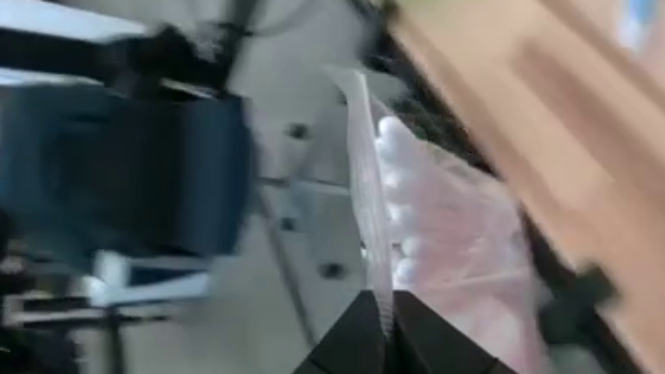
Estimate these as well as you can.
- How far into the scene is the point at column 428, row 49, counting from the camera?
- 45.3 centimetres, roughly.
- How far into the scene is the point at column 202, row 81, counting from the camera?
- 78.5 centimetres, roughly.
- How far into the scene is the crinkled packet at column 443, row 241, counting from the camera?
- 13.5 centimetres, roughly.
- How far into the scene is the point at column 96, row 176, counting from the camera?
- 175.7 centimetres, roughly.
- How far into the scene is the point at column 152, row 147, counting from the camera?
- 182.9 centimetres, roughly.
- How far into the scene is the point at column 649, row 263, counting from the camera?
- 28.8 centimetres, roughly.
